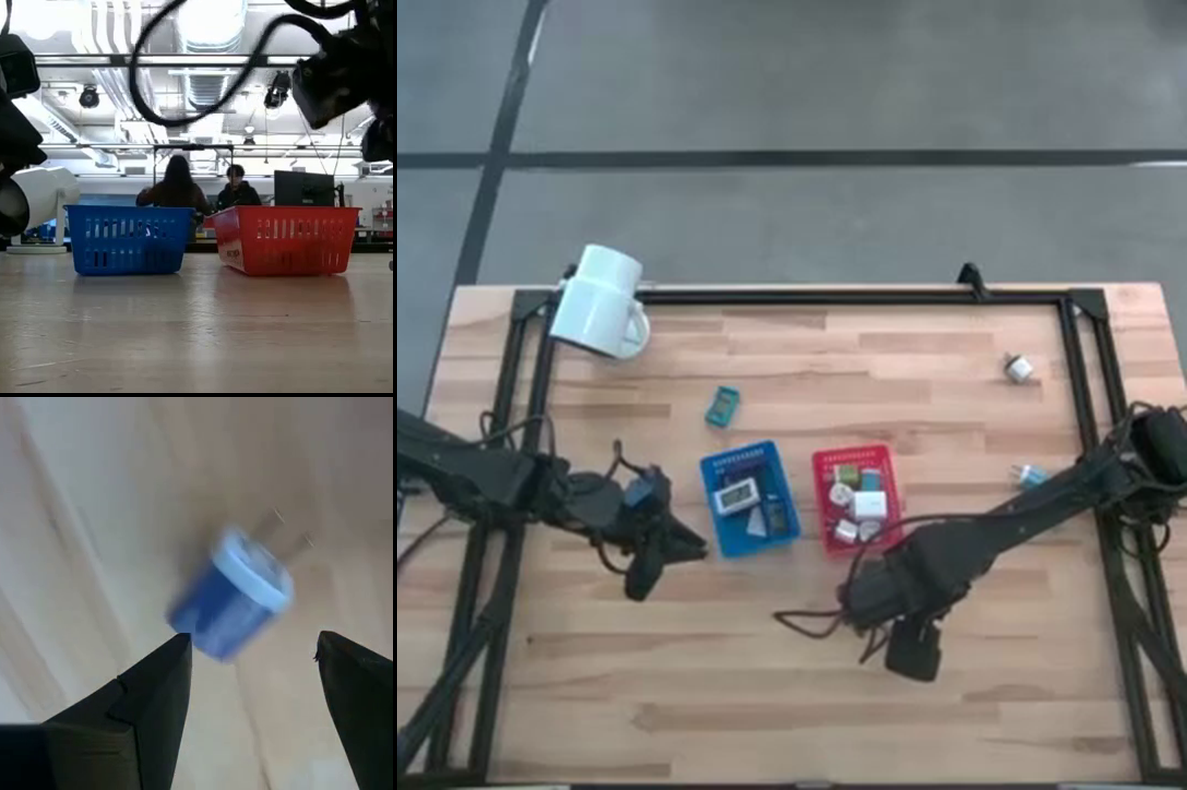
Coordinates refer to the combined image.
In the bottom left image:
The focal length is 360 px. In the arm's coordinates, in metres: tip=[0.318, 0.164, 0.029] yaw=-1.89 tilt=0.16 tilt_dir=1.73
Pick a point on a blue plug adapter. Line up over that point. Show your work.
Blue plug adapter: pixel (232, 598)
Going straight down, the gripper lands at: (265, 634)
Gap right in the picture ≈ -0.011 m
Gap up in the picture ≈ 0.015 m
Picture right, in the arm's axes = (cos(yaw), sin(yaw)) = (cos(-1.89), sin(-1.89)) = (-0.314, -0.949)
Picture up, in the arm's axes = (-sin(yaw), cos(yaw)) = (0.949, -0.314)
Move = gap right × picture right + gap up × picture up = -0.011 × (-0.314, -0.949) + 0.015 × (0.949, -0.314) = (0.018, 0.006) m
Target = tip + move = (0.318, 0.164) + (0.018, 0.006) = (0.336, 0.170) m
Length of the move = √(0.018² + 0.006²) = 0.019 m
Lined up to begin with (within 0.02 m)? 0.019 < 0.02, so yes
